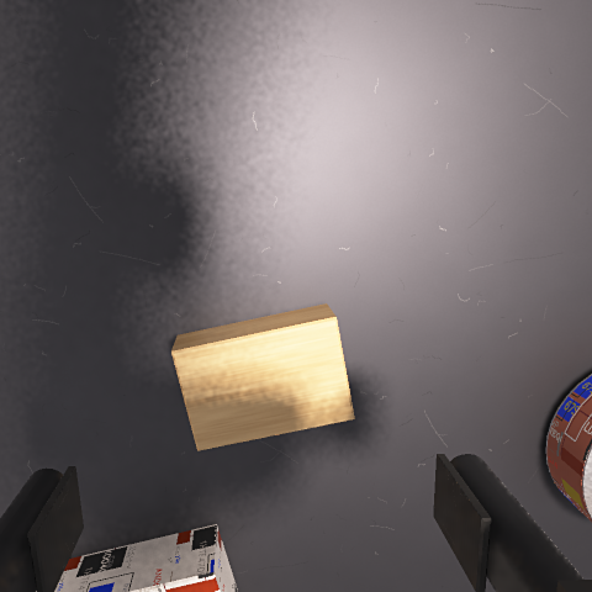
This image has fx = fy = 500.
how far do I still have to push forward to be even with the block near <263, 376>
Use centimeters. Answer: Roughly 7.5 cm
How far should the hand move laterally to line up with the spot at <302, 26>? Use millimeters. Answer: Right: 20 mm
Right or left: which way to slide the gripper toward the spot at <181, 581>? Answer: Left
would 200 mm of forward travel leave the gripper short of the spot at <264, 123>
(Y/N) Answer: N
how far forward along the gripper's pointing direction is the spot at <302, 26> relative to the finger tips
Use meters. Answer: Roughly 0.100 m
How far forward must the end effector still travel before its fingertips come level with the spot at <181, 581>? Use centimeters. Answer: Roughly 6.6 cm
